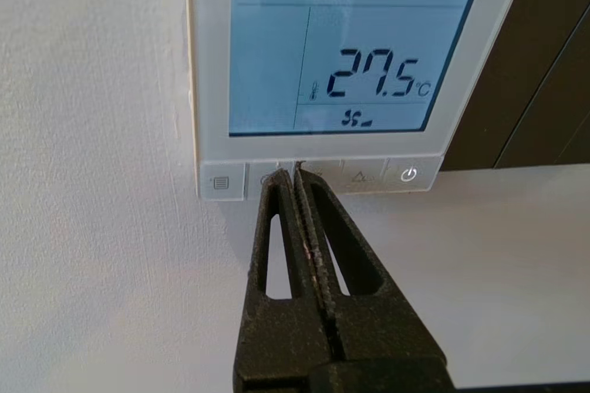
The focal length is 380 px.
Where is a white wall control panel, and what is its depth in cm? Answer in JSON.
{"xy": [208, 76], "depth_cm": 10.8}
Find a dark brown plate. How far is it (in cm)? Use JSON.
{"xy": [537, 76], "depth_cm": 12.6}
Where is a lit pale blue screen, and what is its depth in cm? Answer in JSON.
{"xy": [331, 58], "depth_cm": 10.9}
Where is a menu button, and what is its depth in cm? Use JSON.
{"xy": [220, 182], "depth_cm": 13.0}
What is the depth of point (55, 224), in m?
0.153
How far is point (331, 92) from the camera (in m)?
0.115
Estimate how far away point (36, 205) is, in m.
0.146
